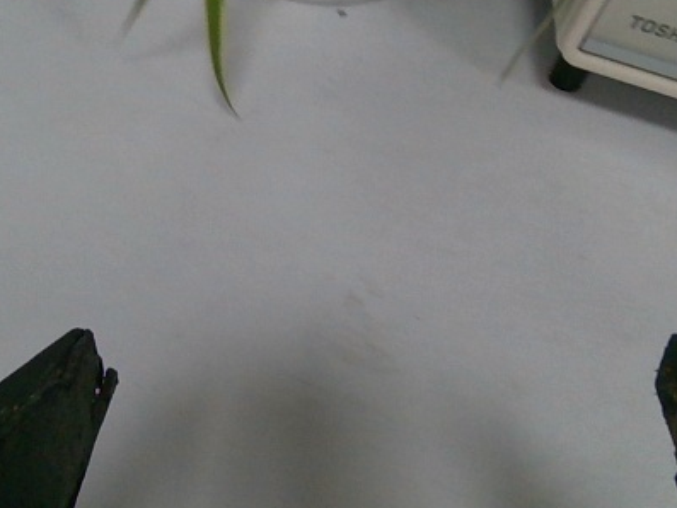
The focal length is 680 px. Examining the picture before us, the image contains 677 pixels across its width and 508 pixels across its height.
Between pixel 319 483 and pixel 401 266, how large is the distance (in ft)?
0.293

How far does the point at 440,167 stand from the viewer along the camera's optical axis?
0.965ft

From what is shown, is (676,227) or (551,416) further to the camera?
(676,227)

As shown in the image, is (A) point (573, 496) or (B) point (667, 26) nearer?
(A) point (573, 496)

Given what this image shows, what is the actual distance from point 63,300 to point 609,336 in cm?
18.9

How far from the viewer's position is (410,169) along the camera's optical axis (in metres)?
0.288

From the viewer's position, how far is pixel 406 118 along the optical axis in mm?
313

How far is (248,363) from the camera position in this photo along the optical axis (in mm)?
208

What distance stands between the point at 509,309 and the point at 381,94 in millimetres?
126

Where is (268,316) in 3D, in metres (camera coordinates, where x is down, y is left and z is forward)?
(0.020, 0.023, 0.222)

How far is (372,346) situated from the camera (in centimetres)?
22.3

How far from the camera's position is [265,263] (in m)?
0.236

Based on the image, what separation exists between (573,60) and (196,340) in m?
0.219

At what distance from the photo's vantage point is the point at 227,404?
197mm

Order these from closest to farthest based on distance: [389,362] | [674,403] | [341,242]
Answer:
1. [674,403]
2. [389,362]
3. [341,242]

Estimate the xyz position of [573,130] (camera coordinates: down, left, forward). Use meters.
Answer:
(-0.061, -0.115, 0.337)

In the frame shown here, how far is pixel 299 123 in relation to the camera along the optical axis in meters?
0.291

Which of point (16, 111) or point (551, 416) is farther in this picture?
point (16, 111)

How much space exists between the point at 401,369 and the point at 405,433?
0.074 ft

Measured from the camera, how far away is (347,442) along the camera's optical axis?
7.82 inches

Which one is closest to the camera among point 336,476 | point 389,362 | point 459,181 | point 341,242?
point 336,476

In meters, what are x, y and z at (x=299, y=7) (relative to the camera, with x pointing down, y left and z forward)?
(-0.131, 0.021, 0.356)

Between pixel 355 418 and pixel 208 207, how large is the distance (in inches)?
3.71
